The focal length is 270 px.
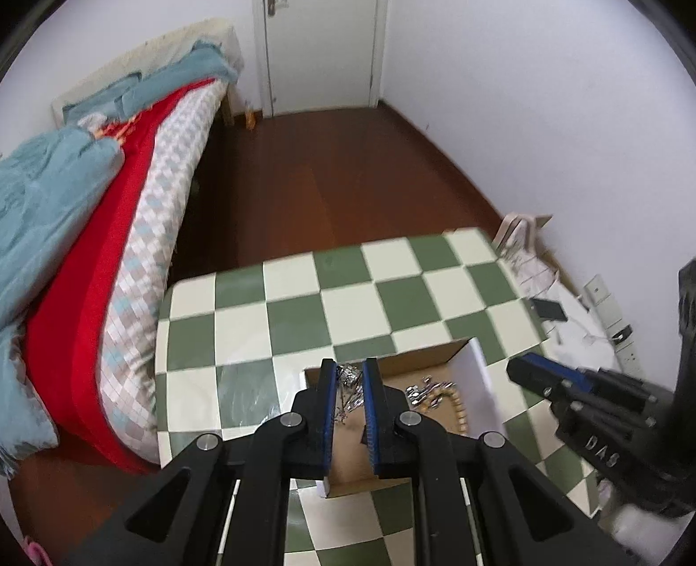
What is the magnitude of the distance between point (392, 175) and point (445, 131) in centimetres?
43.9

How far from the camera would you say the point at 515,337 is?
1.117ft

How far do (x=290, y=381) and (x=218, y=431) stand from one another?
0.110 metres

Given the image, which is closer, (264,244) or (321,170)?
(264,244)

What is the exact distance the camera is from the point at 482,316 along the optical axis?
14.16 inches

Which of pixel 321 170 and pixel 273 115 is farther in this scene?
pixel 273 115

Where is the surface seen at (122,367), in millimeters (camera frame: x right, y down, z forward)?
(-321, 116, 273)

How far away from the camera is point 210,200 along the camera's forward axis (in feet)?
3.878

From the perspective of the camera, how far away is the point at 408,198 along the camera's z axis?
1.226 meters

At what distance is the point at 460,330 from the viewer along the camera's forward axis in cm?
34.6

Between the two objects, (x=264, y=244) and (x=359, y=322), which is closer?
(x=359, y=322)

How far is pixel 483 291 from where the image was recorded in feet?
1.261

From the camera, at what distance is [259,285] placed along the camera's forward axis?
37.4 cm

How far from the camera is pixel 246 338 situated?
32.8cm

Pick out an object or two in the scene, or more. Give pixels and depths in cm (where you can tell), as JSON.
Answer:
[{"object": "box", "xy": [472, 375], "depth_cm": 25.9}, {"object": "chain", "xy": [348, 391]}]

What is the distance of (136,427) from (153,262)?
0.289 m

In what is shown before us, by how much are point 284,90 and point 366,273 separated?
1999 mm

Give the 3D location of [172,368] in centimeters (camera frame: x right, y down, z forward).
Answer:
(-23.3, 11.0, 29.4)
